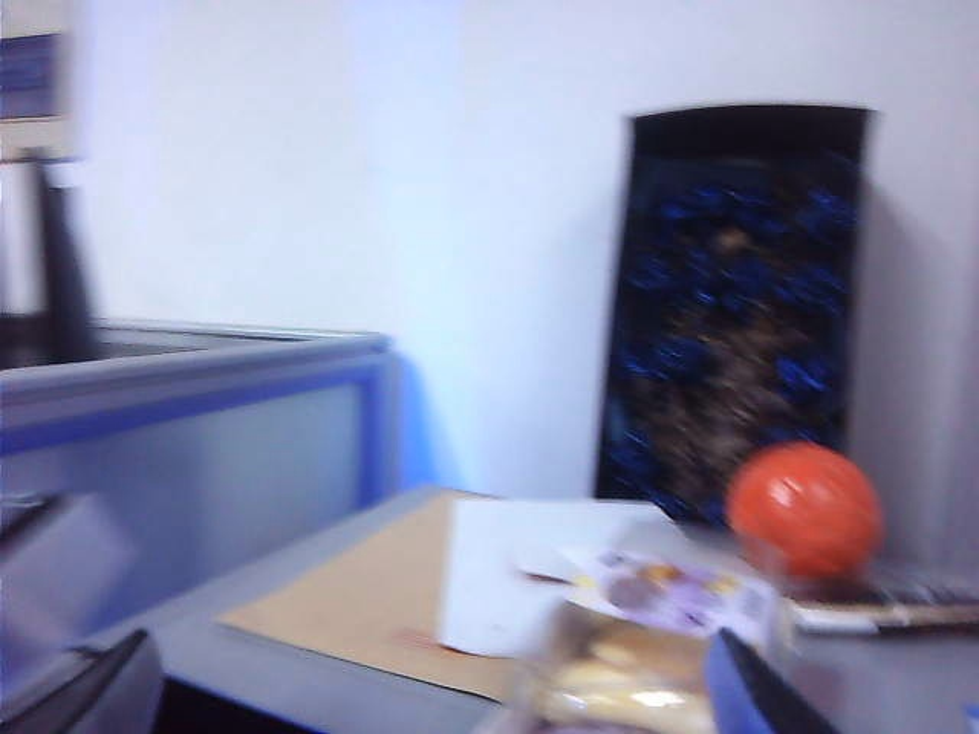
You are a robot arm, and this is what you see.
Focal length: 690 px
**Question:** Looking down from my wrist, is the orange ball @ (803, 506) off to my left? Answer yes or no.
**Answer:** no

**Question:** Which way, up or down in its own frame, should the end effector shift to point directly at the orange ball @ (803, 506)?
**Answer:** Go down.

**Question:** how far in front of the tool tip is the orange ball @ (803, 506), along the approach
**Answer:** The orange ball @ (803, 506): 21.4 cm.

